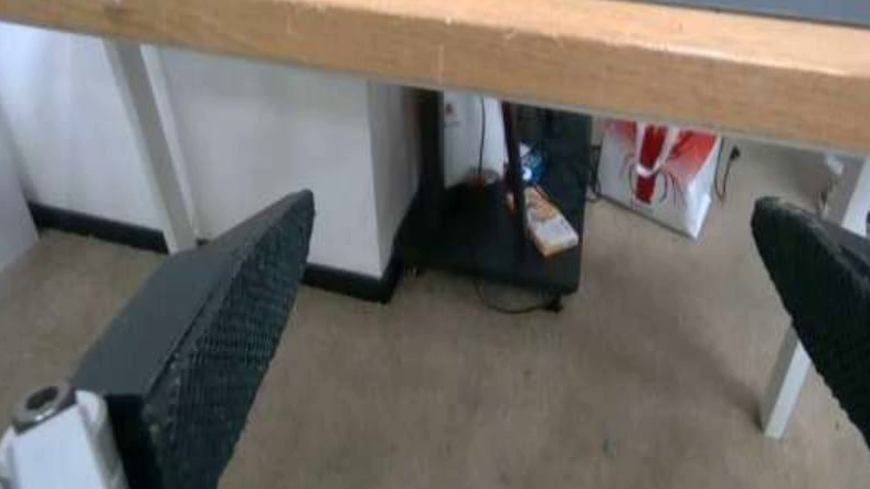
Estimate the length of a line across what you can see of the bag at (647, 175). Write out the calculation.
Actual size ≈ 28.9 cm
Edges: (598, 167), (711, 187)
Size in the image = √((711 - 598)² + (187 - 167)²) = 115 px
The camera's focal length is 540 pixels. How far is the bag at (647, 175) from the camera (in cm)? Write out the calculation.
Distance from the camera = focal length × actual size / size in the image = 540 × 28.9 / 115 = 135.7 cm
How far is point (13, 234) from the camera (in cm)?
125.0
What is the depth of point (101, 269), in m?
1.233
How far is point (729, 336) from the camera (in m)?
1.151
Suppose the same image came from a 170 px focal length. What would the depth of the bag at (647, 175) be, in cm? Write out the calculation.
Distance from the camera = focal length × actual size / size in the image = 170 × 28.9 / 115 = 42.7 cm
